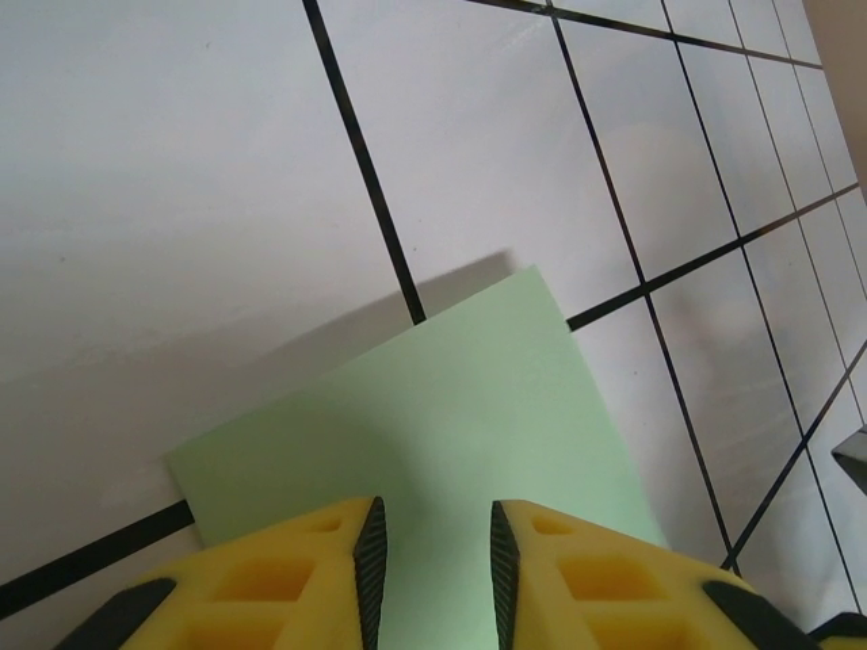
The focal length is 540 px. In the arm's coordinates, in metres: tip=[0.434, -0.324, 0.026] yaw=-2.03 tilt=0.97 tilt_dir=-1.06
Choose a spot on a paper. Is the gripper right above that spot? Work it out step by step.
Paper: at (447, 421)
Going straight down, the gripper lands at: (389, 519)
Error right in the image ≈ 0.015 m
Error up in the image ≈ 0.020 m
Image right, in the arm's axes = (cos(yaw), sin(yaw)) = (cos(-2.03), sin(-2.03)) = (-0.443, -0.896)
Image up, in the arm's axes = (-sin(yaw), cos(yaw)) = (0.896, -0.443)
Move = error right × image right + error up × image up = 0.015 × (-0.443, -0.896) + 0.020 × (0.896, -0.443) = (0.011, -0.022) m
Target = tip + move = (0.434, -0.324) + (0.011, -0.022) = (0.445, -0.346) m
Length of the move = √(0.011² + (-0.022)²) = 0.025 m
Lined up (within 0.02 m)? 0.025 ≥ 0.02, so no
